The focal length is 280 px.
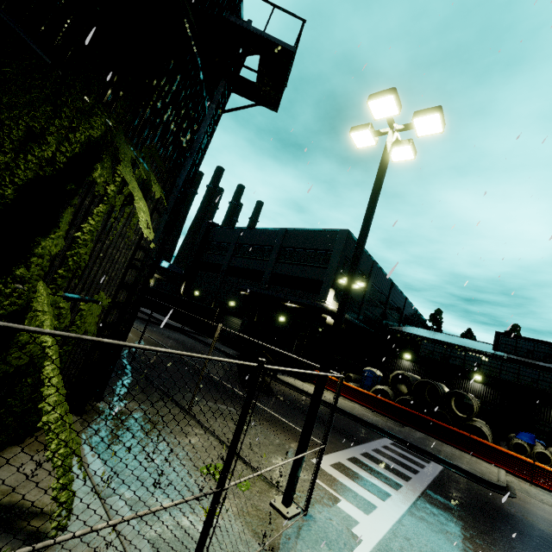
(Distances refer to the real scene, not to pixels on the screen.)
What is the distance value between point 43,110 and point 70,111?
38 centimetres

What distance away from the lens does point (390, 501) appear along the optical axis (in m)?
8.29

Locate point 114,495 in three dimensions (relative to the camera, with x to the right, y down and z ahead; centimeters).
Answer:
(-270, 367, 461)

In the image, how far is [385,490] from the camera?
8945 millimetres

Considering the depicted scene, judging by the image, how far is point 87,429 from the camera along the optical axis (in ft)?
21.4

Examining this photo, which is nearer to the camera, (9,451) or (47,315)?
(47,315)

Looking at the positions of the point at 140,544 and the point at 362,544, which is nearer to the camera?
the point at 140,544

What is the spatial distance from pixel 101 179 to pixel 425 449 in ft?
60.1

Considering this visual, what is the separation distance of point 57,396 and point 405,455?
49.4ft

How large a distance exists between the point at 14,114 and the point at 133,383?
9.42 meters

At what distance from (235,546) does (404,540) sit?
15.2 ft

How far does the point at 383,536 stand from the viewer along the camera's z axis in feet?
21.3

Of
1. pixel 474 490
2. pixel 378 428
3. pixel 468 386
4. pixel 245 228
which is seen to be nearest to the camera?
pixel 474 490

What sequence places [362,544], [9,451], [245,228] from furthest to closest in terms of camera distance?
[245,228] → [362,544] → [9,451]

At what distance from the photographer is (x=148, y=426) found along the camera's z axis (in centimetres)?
762

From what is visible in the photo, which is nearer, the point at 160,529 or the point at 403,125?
the point at 160,529

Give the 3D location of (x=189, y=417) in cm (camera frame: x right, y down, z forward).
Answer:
(-287, 466, 912)

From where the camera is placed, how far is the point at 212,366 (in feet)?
61.9

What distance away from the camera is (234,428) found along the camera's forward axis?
9.45 metres

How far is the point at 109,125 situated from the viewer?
484 cm

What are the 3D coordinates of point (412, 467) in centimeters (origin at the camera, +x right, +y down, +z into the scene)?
(594, 834, 1199)

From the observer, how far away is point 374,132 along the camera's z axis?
8117 mm

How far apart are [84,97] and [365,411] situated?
2274 centimetres
